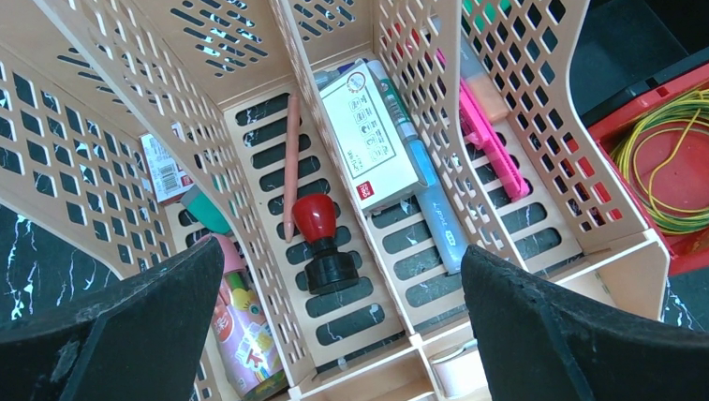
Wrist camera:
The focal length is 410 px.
(1) Which one's further back, the spot at pixel <577, 303> or the spot at pixel <479, 56>?
Solution: The spot at pixel <479, 56>.
(2) the spot at pixel <261, 296> or the spot at pixel <198, 205> nearer to camera
Solution: The spot at pixel <261, 296>.
(3) Along the viewing direction, how far away is the spot at pixel <600, 278>? A rough figure will do.
Solution: Approximately 33 cm.
